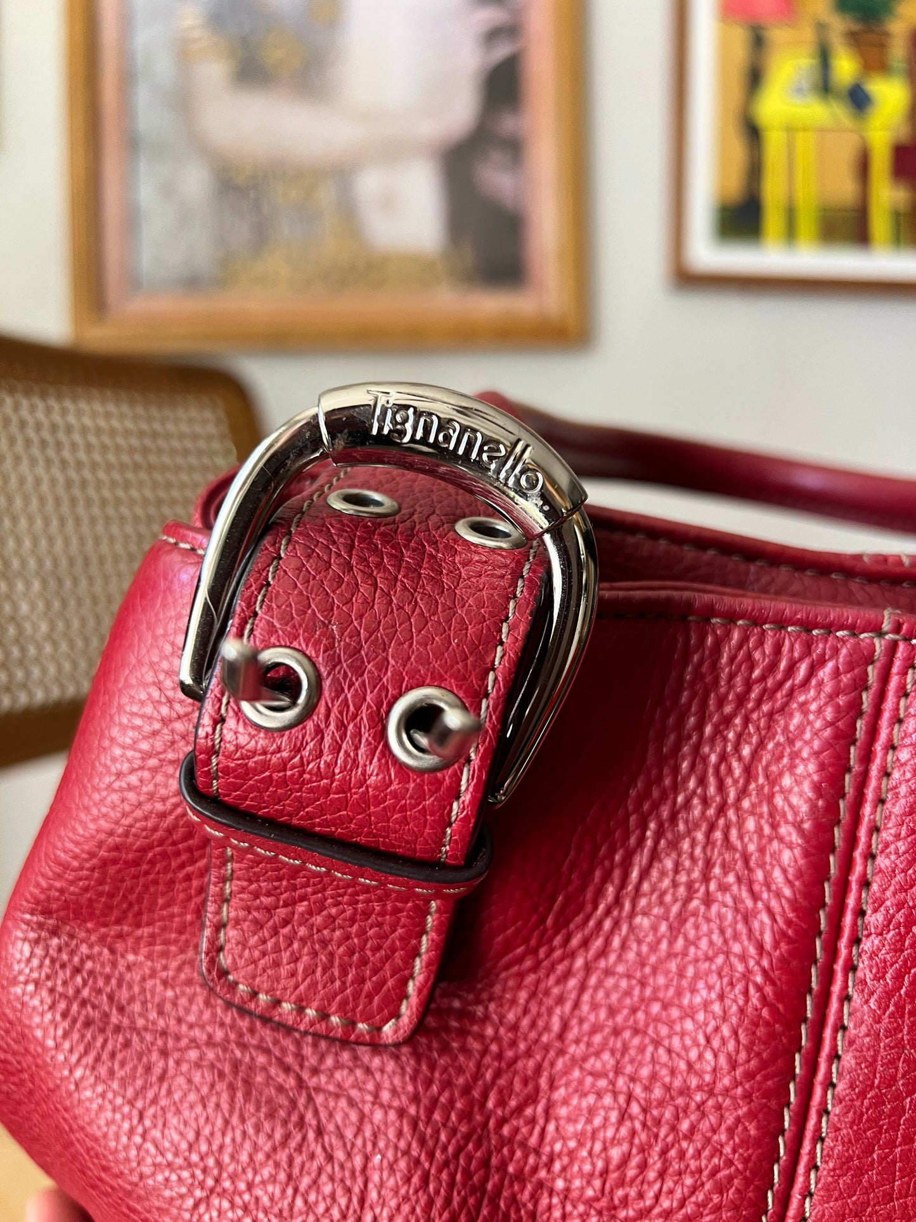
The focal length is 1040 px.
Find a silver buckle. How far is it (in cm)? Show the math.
Position in the image: (453, 460)
Edge pixels: (245, 467), (596, 581)
Span in the image = √((596 − 245)² + (581 − 467)²) = 369 px
True span ≈ 5.3 cm
Distance = focal length × true span / span in the image = 1040 × 5.3 / 369 = 14.9 cm
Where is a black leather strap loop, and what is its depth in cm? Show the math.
Position in the image: (333, 845)
Edge pixels: (183, 798), (479, 879)
Span in the image = √((479 − 183)² + (879 − 798)²) = 307 px
True span ≈ 4.3 cm
Distance = focal length × true span / span in the image = 1040 × 4.3 / 307 = 14.6 cm
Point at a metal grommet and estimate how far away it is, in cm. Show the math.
Position in the image: (430, 730)
Edge pixels: (387, 732), (479, 726)
Span in the image = √((479 − 387)² + (732 − 726)²) = 92 px
True span ≈ 1.3 cm
Distance = focal length × true span / span in the image = 1040 × 1.3 / 92 = 14.7 cm
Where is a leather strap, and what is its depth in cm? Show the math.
Position in the image: (346, 760)
Edge pixels: (302, 1029), (414, 477)
Span in the image = √((414 − 302)² + (1029 − 477)²) = 563 px
True span ≈ 8.2 cm
Distance = focal length × true span / span in the image = 1040 × 8.2 / 563 = 15.1 cm
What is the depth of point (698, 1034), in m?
0.155
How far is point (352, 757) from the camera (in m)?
0.146
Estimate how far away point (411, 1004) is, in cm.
15.8
